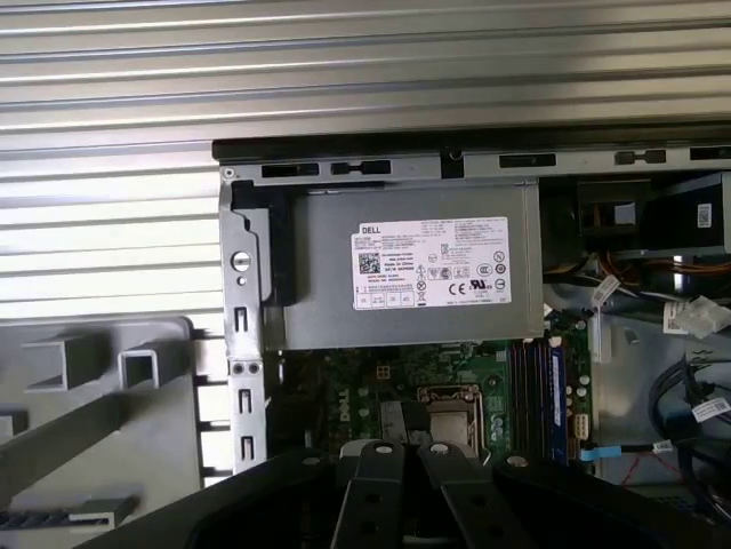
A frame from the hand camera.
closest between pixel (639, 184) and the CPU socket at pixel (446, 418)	Pixel (639, 184)
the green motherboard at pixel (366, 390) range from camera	36.2 centimetres
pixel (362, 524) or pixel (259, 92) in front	Pixel (362, 524)
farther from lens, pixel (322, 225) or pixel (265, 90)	Pixel (265, 90)
